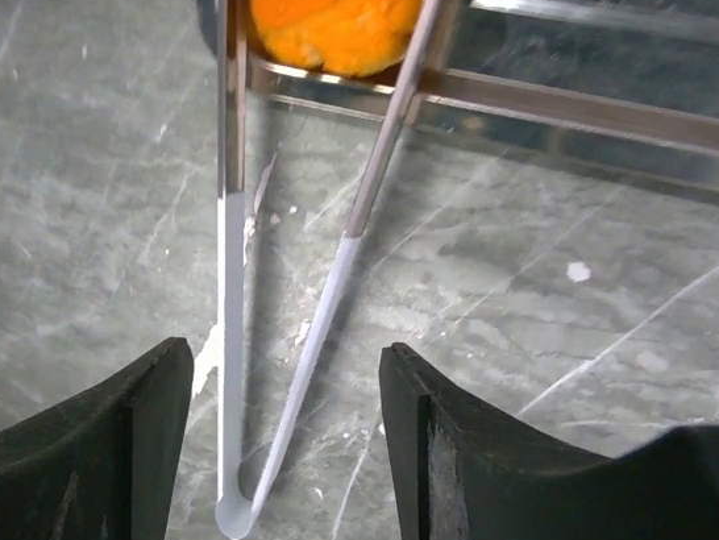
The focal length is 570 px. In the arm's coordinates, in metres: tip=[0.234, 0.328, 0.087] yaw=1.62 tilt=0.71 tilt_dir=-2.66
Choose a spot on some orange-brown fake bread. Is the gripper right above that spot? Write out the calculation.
Orange-brown fake bread: at (333, 16)
Going straight down, the gripper lands at: (361, 286)
Offset right in the picture: about -0.004 m
Offset up in the picture: about 0.091 m
Picture right, in the arm's axes = (cos(yaw), sin(yaw)) = (cos(1.62), sin(1.62)) = (-0.049, 0.999)
Picture up, in the arm's axes = (-sin(yaw), cos(yaw)) = (-0.999, -0.049)
Move = offset right * picture right + offset up * picture up = -0.004 * (-0.049, 0.999) + 0.091 * (-0.999, -0.049) = (-0.091, -0.008) m
Target = tip + move = (0.234, 0.328) + (-0.091, -0.008) = (0.143, 0.320) m
Length of the move = sqrt((-0.091)^2 + (-0.008)^2) = 0.091 m
Lined up (within 0.02 m)? 0.091 >= 0.02, so no
